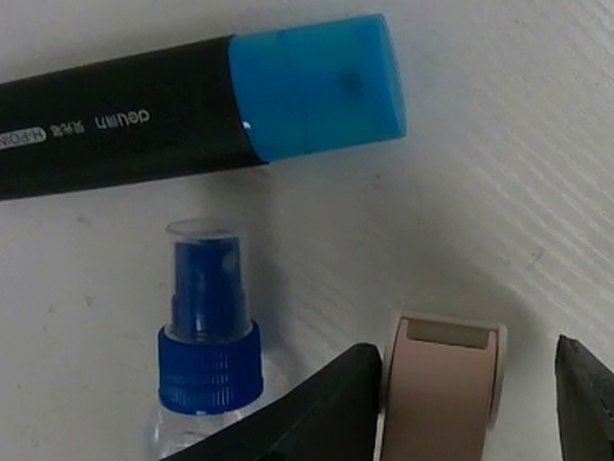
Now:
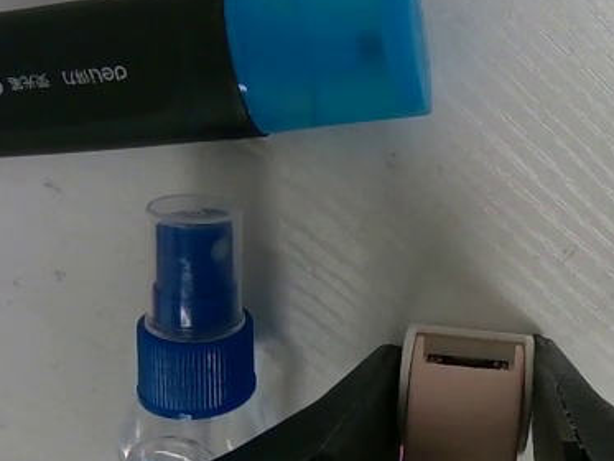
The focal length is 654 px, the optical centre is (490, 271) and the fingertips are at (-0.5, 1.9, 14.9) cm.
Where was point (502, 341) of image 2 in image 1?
[478, 328]
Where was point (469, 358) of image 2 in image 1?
[447, 341]
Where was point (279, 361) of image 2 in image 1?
[283, 369]
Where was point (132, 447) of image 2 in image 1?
[155, 443]
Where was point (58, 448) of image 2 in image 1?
[86, 452]
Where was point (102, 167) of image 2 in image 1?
[127, 197]
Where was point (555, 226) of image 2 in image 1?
[522, 232]
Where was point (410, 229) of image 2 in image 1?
[395, 242]
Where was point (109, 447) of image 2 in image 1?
[135, 444]
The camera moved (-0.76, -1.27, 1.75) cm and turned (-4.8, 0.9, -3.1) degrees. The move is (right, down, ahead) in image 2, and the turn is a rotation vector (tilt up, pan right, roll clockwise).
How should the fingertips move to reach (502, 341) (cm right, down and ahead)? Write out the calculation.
Match in image 1: (478, 328)
Lens distortion: small
Corrected for the turn = (478, 328) rotated by (4.8, -0.9, 3.1) degrees = (466, 272)
Parallax in y = 272 - 341 = -69 px
Pixels from centre = 272 - 271 = 1 px
Depth = (focal length · move down - pixels from centre · move ahead) / parallax = (654 · (-1.27) - 1 · 1.75) / (-69) = (-830.58 - 1.75) / (-69) = -832.33 / (-69) = 12.1 cm
Right of the camera = (x - centre x) · depth / focal length = (502 - 490) · 12.1 / 654 = 0.2 cm
Down from the camera = (y - centre y) · depth / focal length = (341 - 271) · 12.1 / 654 = 1.3 cm
Offset = (right, down, depth) - fingertips = (0.2, 1.3, 12.1) - (-0.5, 1.9, 14.9) = (0.7, -0.6, -2.8) cm
Between the fingers? no
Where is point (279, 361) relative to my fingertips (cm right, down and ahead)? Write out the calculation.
Match in image 1: (283, 369)
Lens distortion: small
Corrected for the turn = (283, 369) rotated by (4.8, -0.9, 3.1) degrees = (270, 302)
Parallax in y = 302 - 361 = -59 px
Pixels from centre = 302 - 271 = 31 px
Depth = (focal length · move down - pixels from centre · move ahead) / parallax = (654 · (-1.27) - 31 · 1.75) / (-59) = (-830.58 - 54.25) / (-59) = -884.83 / (-59) = 15.0 cm
Right of the camera = (x - centre x) · depth / focal length = (279 - 490) · 15.0 / 654 = -4.8 cm
Down from the camera = (y - centre y) · depth / focal length = (361 - 271) · 15.0 / 654 = 2.1 cm
Offset = (right, down, depth) - fingertips = (-4.8, 2.1, 15.0) - (-0.5, 1.9, 14.9) = (-4.3, 0.2, 0.1) cm
Between the fingers? maybe
